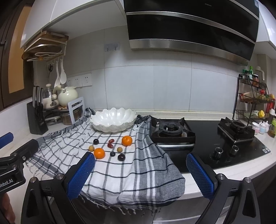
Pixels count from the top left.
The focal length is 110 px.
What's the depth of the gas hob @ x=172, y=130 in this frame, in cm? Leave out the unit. 51.6
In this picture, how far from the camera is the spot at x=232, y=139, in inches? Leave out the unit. 16.6
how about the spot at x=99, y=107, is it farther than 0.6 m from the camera yes
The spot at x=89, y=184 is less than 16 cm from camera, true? no
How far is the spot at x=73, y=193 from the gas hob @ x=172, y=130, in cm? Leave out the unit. 50.7
